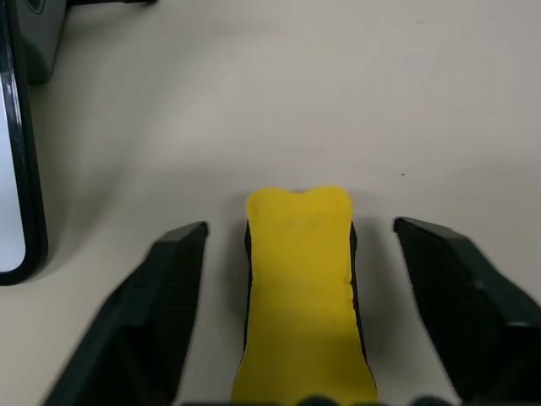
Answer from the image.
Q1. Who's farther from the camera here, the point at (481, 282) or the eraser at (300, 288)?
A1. the eraser at (300, 288)

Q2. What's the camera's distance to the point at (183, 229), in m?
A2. 0.093 meters

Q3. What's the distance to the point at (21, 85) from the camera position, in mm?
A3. 98 millimeters

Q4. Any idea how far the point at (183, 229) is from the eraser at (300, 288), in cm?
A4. 3.7 centimeters

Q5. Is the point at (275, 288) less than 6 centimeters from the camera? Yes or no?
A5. no

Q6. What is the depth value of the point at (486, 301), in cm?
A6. 6.4 centimeters

